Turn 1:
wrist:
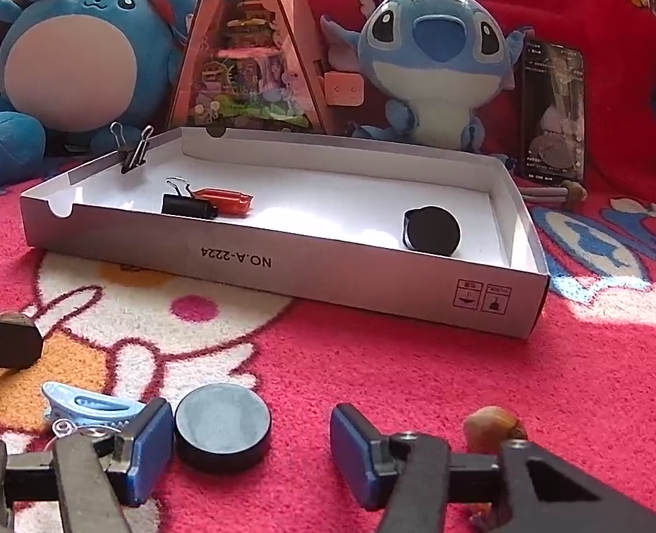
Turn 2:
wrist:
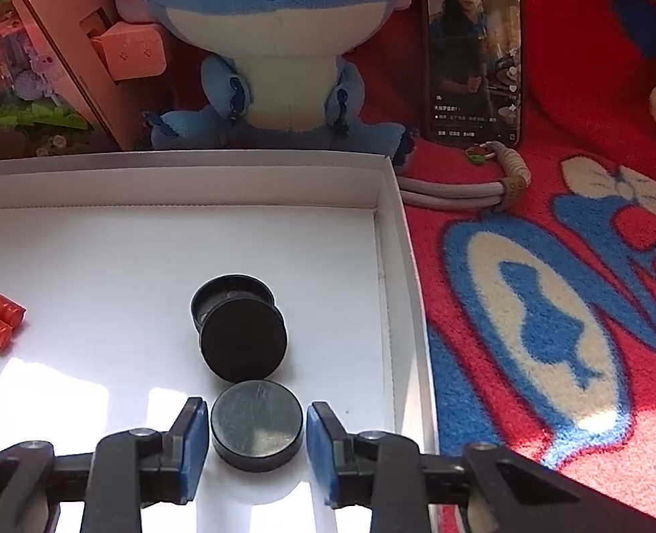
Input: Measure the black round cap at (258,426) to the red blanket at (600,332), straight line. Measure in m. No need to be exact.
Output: Approximately 0.16 m
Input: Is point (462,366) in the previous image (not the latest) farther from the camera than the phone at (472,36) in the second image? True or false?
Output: False
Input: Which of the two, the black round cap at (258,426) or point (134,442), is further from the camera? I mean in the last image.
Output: The black round cap at (258,426)
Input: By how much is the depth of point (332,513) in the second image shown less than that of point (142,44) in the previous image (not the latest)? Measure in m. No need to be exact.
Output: 0.29 m
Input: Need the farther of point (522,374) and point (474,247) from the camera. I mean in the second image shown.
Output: Point (474,247)
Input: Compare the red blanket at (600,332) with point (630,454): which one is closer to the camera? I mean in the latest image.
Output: Point (630,454)
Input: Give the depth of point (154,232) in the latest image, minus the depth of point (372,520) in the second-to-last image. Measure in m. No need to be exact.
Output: 0.11 m
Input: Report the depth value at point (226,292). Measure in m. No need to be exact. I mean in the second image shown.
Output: Approximately 0.19 m
